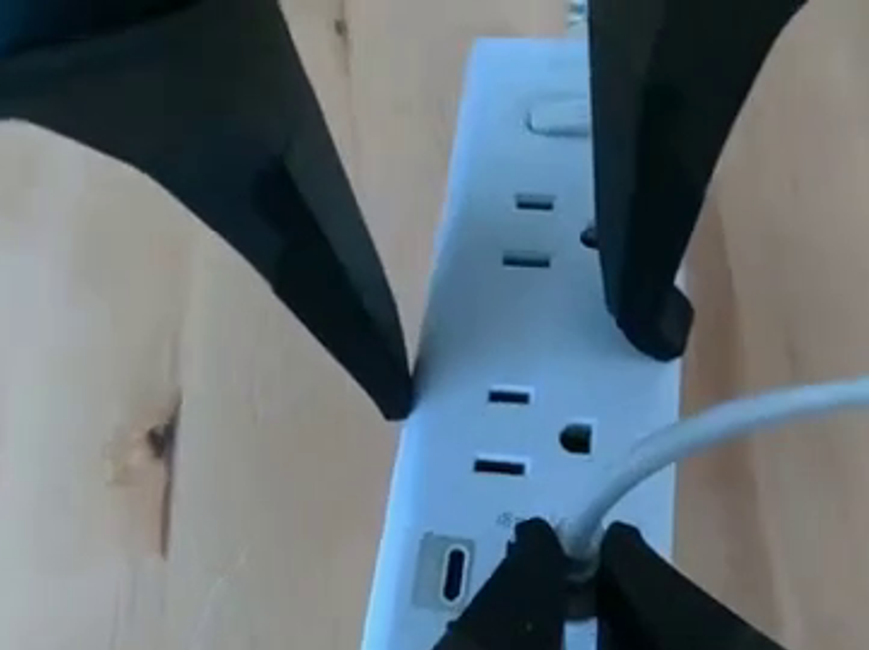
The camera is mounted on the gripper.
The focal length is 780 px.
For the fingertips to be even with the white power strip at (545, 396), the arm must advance 2.1cm.
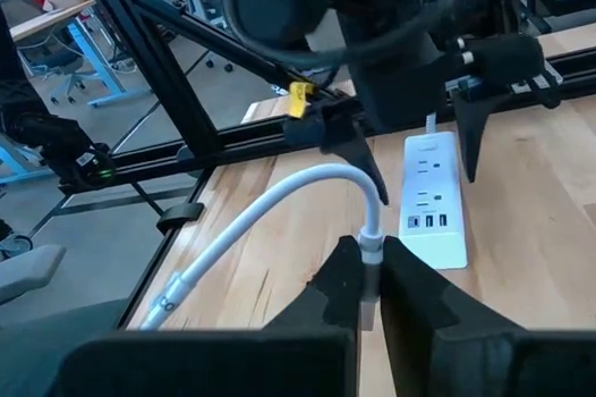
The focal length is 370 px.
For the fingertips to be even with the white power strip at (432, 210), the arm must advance 16.3cm.
